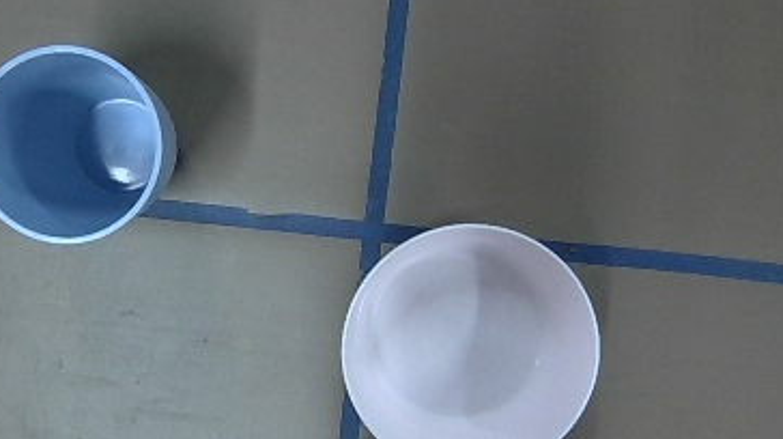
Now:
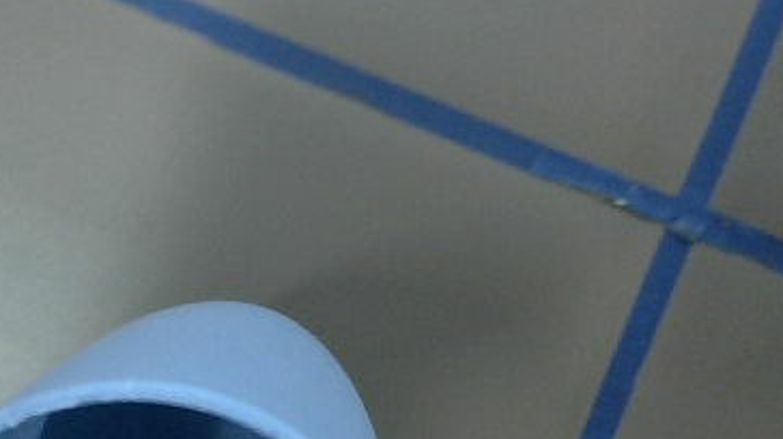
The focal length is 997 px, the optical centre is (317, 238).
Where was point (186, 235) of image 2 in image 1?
out of view
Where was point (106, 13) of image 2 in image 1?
out of view
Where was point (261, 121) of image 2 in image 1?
out of view
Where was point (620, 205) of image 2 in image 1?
out of view
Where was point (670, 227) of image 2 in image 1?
out of view
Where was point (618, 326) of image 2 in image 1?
out of view
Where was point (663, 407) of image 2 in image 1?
out of view
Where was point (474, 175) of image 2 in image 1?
out of view
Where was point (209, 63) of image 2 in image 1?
out of view
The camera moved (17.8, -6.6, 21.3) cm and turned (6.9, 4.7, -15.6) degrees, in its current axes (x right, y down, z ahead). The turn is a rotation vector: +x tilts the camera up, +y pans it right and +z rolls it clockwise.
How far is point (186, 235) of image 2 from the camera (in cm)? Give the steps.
In image 1: out of view, so can't triangulate
Depth by eye: about 29.7 cm
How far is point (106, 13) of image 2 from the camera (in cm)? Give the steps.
In image 1: out of view, so can't triangulate
Depth by eye: about 29.8 cm
